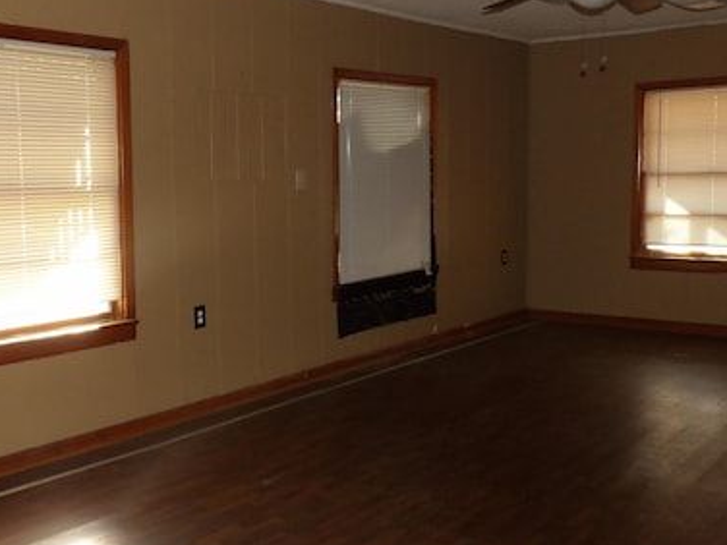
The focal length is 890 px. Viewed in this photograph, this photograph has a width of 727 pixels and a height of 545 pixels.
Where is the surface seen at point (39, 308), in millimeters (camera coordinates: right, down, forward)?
(-1615, 178, 4396)

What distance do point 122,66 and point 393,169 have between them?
252 cm

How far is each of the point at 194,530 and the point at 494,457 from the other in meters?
1.60

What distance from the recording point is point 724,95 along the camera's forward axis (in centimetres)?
736

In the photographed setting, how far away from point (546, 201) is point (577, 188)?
0.33m

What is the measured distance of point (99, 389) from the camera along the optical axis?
4.65m

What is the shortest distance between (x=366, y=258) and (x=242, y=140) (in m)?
1.49

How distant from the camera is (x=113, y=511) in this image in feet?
12.3

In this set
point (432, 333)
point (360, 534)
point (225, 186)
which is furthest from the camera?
point (432, 333)

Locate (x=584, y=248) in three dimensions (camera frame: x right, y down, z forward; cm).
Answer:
(200, -22, 815)

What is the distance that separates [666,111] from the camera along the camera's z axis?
7.64 metres

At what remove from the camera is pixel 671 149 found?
25.0ft

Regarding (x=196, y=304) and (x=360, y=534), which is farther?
(x=196, y=304)

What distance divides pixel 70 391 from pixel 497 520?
2.24m

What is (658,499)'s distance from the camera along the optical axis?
389 cm

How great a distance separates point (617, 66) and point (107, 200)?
496 cm

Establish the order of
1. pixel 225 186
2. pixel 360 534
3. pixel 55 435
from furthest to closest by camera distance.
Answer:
pixel 225 186 → pixel 55 435 → pixel 360 534

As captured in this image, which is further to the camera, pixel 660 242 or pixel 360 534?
pixel 660 242

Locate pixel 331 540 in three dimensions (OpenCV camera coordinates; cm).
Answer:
(-13, 104, 348)

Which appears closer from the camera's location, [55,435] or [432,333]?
[55,435]

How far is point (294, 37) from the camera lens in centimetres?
571

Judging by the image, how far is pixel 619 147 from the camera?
25.8 feet

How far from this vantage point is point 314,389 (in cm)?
579
